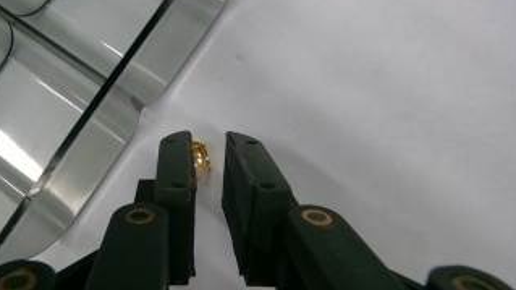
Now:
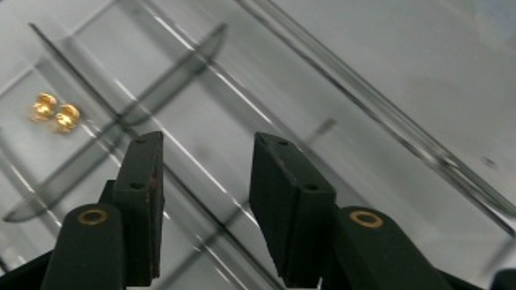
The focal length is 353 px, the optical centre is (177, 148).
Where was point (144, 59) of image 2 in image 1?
out of view
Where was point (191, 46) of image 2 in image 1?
out of view
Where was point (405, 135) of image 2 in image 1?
out of view
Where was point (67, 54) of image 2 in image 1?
out of view
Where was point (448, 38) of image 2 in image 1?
out of view
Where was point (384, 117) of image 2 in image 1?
out of view
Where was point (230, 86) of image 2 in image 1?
out of view
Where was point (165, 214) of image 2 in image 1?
out of view
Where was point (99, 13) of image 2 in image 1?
out of view
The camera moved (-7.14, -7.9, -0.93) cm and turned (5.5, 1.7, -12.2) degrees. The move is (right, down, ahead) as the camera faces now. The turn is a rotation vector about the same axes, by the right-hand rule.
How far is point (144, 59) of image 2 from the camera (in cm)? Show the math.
In image 1: out of view, so can't triangulate
Depth by eye ≈ 17.0 cm
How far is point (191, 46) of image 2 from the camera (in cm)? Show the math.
In image 1: out of view, so can't triangulate
Depth by eye ≈ 17.1 cm
